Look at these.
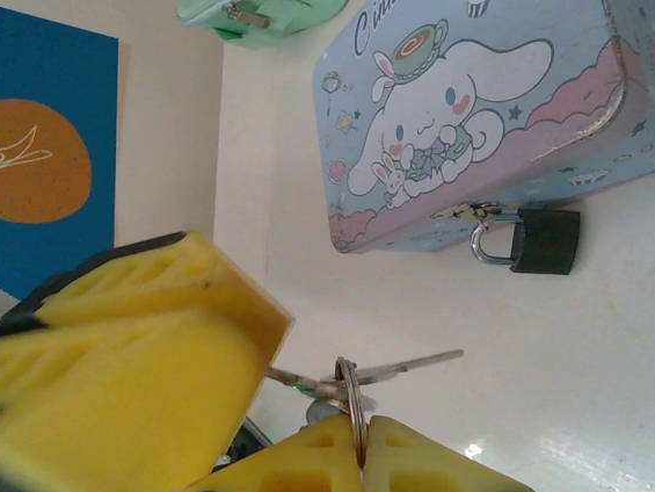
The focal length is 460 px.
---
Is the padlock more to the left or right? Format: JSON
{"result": "right"}
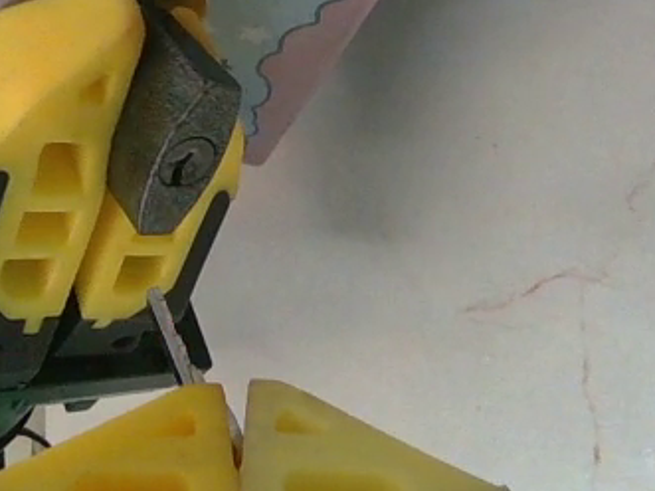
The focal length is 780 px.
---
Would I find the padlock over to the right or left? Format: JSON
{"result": "left"}
